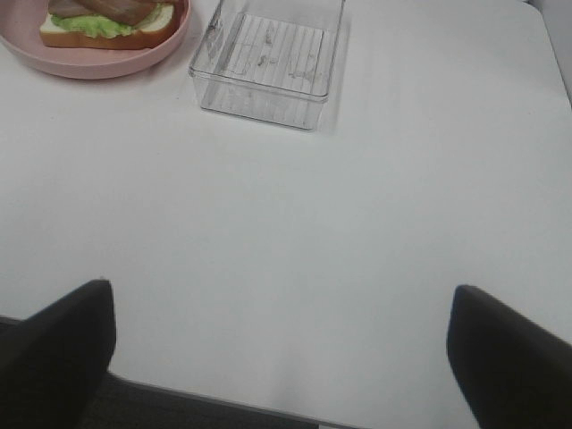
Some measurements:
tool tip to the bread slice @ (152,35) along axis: 402 mm.
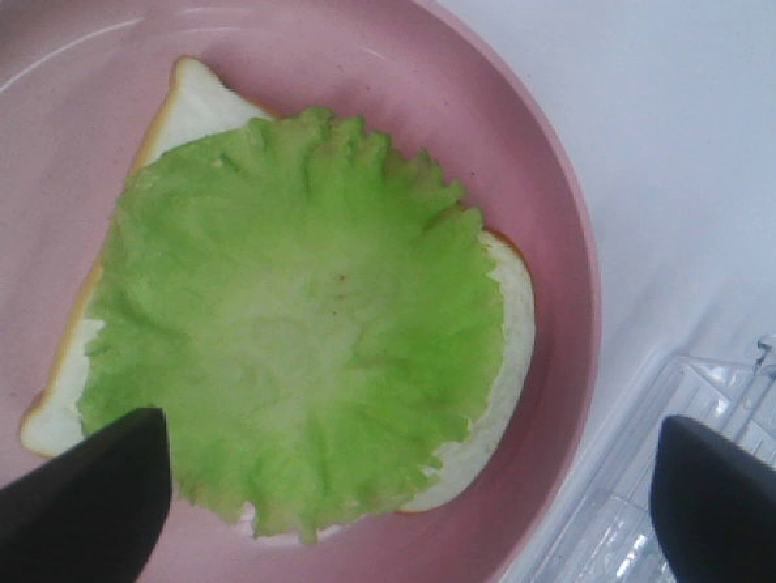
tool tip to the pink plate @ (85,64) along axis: 78 mm.
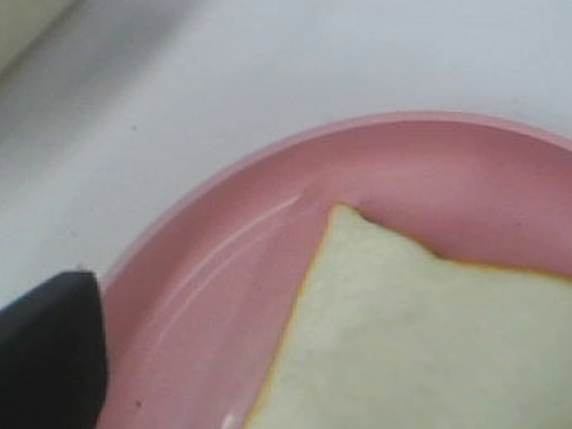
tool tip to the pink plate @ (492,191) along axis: 129 mm.
